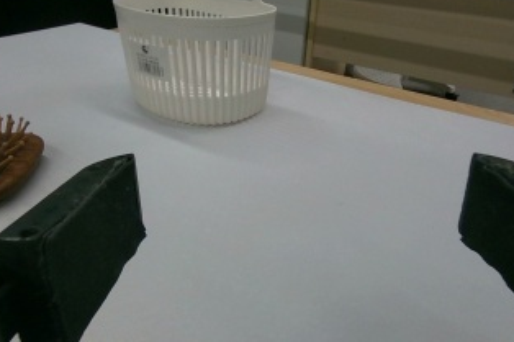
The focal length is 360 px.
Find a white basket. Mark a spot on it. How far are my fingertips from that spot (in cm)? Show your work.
Where the fingertips would meet: at (297, 166), depth ≈ 11.2 cm
White basket: at (197, 35), depth ≈ 28.5 cm
Ahead = object depth - fingertip depth = 28.5 - 11.2 = 17.3 cm
Right of the fingertips ≈ -6.6 cm
Down from the fingertips ≈ -9.5 cm
Straight-line distance = √(ahead² + right² + down²) = √(17.3² + (-6.6)² + (-9.5)²) = 20.8 cm
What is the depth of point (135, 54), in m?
0.32
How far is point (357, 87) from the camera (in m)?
0.51
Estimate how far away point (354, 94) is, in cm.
42.6
